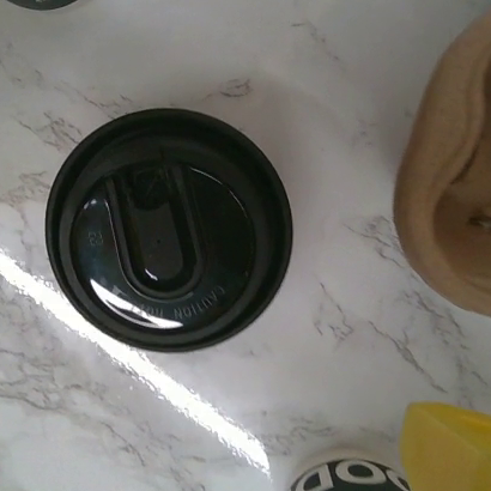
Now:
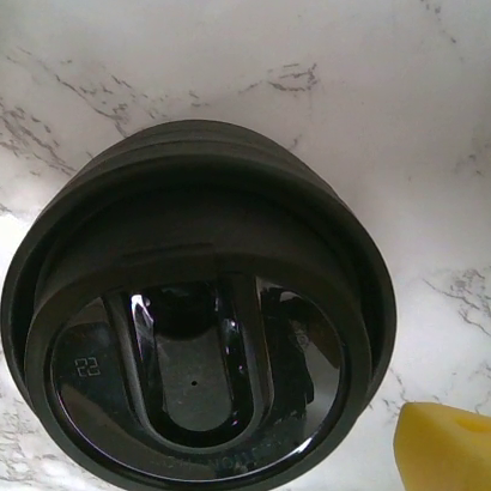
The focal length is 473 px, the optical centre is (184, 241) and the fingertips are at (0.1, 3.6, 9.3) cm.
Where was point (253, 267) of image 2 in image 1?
[185, 156]
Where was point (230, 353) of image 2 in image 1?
[178, 218]
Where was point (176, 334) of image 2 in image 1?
[146, 208]
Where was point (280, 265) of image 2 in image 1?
[202, 157]
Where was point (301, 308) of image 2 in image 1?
[218, 188]
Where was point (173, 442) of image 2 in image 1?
[148, 288]
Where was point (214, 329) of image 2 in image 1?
[167, 203]
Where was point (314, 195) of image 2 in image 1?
[233, 138]
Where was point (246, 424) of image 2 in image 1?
[193, 270]
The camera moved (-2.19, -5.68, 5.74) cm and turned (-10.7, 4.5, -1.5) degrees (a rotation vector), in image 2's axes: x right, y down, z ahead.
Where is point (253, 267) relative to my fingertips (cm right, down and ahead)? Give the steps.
Same point in image 1: (185, 156)
Lens distortion: small
With the camera's turn undone = (185, 156) rotated by (10.7, -4.5, 1.5) degrees = (150, 60)
Disparity in y = 60 − 267 = -207 px
Pixels from centre = 60 − 241 = -181 px
Depth = (focal length × move down − pixels from centre × move ahead) / disparity = (473 × (-5.68) − (-181) × 5.74) / (-207) = (-2686.64 − (-1038.94)) / (-207) = -1647.7 / (-207) = 8.0 cm
Right of the camera = (x − centre x) × depth / focal length = (253 − 184) × 8.0 / 473 = 1.2 cm
Down from the camera = (y − centre y) × depth / focal length = (267 − 241) × 8.0 / 473 = 0.4 cm
Offset = (right, down, depth) − fingertips = (1.2, 0.4, 8.0) − (0.1, 3.6, 9.3) = (1.1, -3.2, -1.3) cm
Would closing now pinch that exact spot? no
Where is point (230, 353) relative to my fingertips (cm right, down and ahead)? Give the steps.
Same point in image 1: (178, 218)
Lens distortion: small
With the camera's turn undone = (178, 218) rotated by (10.7, -4.5, 1.5) degrees = (142, 127)
Disparity in y = 127 − 353 = -226 px
Pixels from centre = 127 − 241 = -114 px
Depth = (focal length × move down − pixels from centre × move ahead) / disparity = (473 × (-5.68) − (-114) × 5.74) / (-226) = (-2686.64 − (-654.36)) / (-226) = -2032.28 / (-226) = 9.0 cm
Right of the camera = (x − centre x) × depth / focal length = (230 − 184) × 9.0 / 473 = 0.9 cm
Down from the camera = (y − centre y) × depth / focal length = (353 − 241) × 9.0 / 473 = 2.1 cm
Offset = (right, down, depth) − fingertips = (0.9, 2.1, 9.0) − (0.1, 3.6, 9.3) = (0.8, -1.5, -0.3) cm
Would closing now pinch that exact spot? maybe
